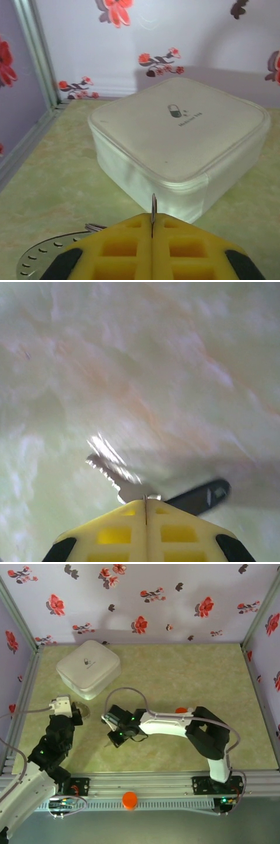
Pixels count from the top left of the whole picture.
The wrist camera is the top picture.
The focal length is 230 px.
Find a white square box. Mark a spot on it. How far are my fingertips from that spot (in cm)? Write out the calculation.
Where the fingertips would meet: at (152, 211), depth ≈ 9.5 cm
White square box: at (179, 145), depth ≈ 31.8 cm
Forward = object depth − fingertip depth = 31.8 − 9.5 = 22.3 cm
Right of the fingertips ≈ 4.0 cm
Down from the fingertips ≈ -2.1 cm
Total distance = √(forward² + right² + down²) = √(22.3² + 4.0² + (-2.1)²) = 22.8 cm
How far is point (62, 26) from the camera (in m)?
0.55
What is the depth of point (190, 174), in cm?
27.7
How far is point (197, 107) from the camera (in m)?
0.40
